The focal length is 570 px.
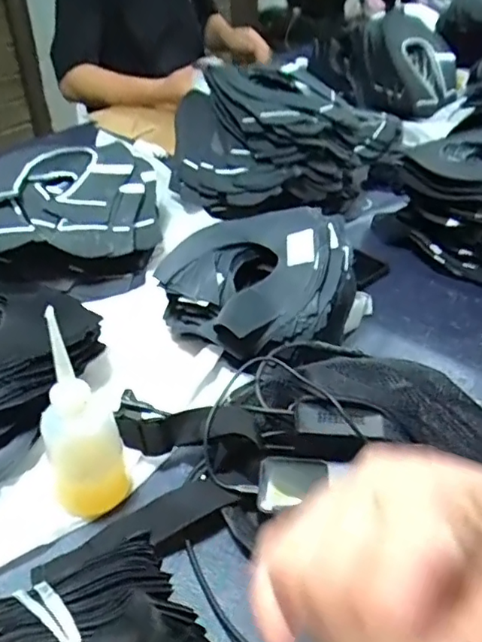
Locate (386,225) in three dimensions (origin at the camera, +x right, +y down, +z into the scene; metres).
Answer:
(0.243, -0.159, 0.948)

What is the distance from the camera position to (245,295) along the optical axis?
2.044 feet

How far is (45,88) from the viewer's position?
231.7 centimetres

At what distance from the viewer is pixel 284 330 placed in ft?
1.98

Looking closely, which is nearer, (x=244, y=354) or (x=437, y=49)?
(x=244, y=354)

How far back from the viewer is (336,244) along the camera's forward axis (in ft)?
2.12

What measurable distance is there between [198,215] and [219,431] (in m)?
0.51

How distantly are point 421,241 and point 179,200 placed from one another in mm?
385

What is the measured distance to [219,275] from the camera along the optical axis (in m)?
0.63

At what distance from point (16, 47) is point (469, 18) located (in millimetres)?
1638

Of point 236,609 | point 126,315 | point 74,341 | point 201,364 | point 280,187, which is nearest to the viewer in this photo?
point 236,609

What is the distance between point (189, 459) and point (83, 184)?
457 mm

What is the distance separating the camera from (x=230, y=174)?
0.87 meters

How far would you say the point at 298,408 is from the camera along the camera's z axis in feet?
1.64

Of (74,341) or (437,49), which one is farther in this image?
(437,49)

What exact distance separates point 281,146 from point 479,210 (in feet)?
0.97

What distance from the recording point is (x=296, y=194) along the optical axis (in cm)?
86.2

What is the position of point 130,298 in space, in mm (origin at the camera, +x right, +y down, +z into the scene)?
(-139, -27, 719)

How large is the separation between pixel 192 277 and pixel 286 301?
4.15 inches

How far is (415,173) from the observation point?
773 millimetres

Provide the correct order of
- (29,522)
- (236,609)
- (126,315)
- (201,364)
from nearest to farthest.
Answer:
(236,609), (29,522), (201,364), (126,315)

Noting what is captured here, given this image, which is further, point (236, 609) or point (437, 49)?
point (437, 49)

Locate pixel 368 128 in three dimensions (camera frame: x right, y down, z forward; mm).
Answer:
(279, -419, 1247)
